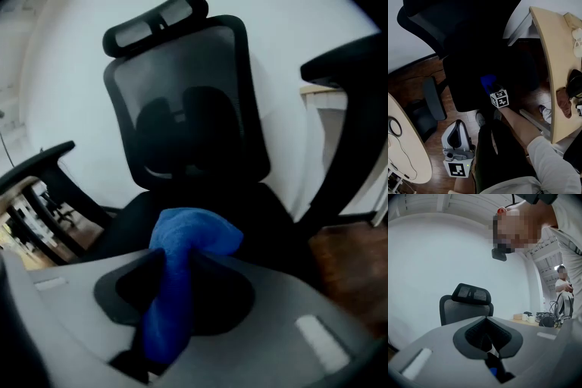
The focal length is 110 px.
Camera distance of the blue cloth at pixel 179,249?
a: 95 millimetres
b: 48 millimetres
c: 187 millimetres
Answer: a
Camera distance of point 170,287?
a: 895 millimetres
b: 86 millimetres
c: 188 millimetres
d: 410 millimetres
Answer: b
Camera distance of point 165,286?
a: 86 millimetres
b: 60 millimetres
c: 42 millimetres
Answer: a
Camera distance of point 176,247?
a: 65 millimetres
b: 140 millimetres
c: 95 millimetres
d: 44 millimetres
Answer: c
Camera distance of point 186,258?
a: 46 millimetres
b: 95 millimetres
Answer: b
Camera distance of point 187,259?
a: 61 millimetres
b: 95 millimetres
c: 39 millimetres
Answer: b
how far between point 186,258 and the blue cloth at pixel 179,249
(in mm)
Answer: 10 millimetres
